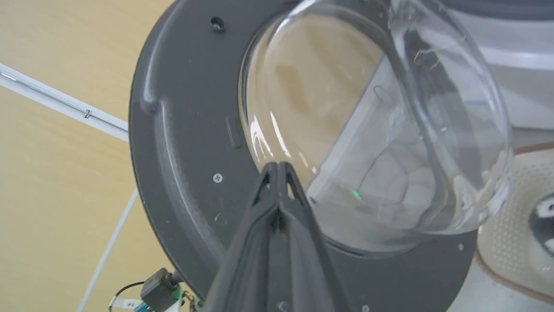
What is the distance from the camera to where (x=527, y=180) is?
1.443 ft

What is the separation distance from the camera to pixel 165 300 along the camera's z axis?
0.801 feet

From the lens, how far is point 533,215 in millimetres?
421

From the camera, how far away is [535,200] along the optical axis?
0.42 meters

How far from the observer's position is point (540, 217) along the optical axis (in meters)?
0.41

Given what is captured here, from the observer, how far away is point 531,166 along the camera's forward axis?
0.43 metres

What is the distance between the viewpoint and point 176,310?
24.3 cm
